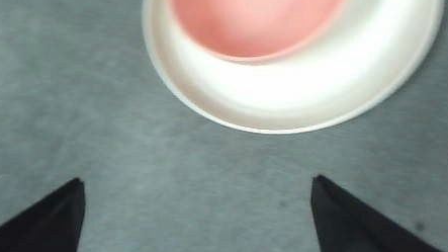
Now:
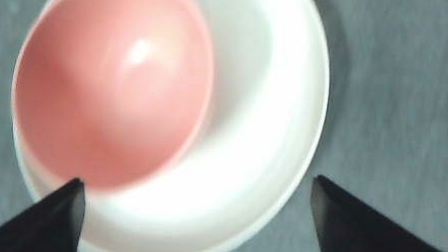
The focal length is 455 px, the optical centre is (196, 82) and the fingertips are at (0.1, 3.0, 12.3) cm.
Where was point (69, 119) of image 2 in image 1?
[200, 4]
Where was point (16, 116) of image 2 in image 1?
out of view
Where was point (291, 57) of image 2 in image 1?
[402, 3]
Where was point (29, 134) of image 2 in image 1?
[175, 1]
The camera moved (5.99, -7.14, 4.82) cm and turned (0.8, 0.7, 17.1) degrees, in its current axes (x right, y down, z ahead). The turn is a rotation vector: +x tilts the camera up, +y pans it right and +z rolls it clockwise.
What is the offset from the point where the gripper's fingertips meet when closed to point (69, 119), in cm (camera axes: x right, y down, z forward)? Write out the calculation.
Match in image 1: (200, 4)
Lens distortion: small
Corrected for the turn = (200, 4) rotated by (-0.8, -0.7, -17.1) degrees = (172, 13)
Shift in y = 13 - 119 = -106 px
Pixels from centre = 13 - 82 = -69 px
Depth = (focal length * move down - pixels from centre * move ahead) / shift = (455 * (-7.14) - (-69) * 4.82) / (-106) = (-3248.7 - (-332.58)) / (-106) = -2916.12 / (-106) = 27.5 cm
Right of the camera = (x - centre x) * depth / focal length = (69 - 196) * 27.5 / 455 = -7.7 cm
Down from the camera = (y - centre y) * depth / focal length = (119 - 82) * 27.5 / 455 = 2.2 cm
Offset = (right, down, depth) - fingertips = (-7.7, 2.2, 27.5) - (0.1, 3.0, 12.3) = (-7.8, -0.8, 15.2) cm
Would the fingertips close on that exact spot? no
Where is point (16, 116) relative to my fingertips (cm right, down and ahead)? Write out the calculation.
Match in image 1: out of view, so can't triangulate
Depth ~ 25.8 cm
Right of the camera = (x - centre x) * depth / focal length = (16 - 196) * 25.8 / 455 = -10.2 cm
Down from the camera = (y - centre y) * depth / focal length = (116 - 82) * 25.8 / 455 = 1.9 cm
Offset = (right, down, depth) - fingertips = (-10.2, 1.9, 25.8) - (0.1, 3.0, 12.3) = (-10.3, -1.1, 13.5) cm
Would the fingertips close on that exact spot? no
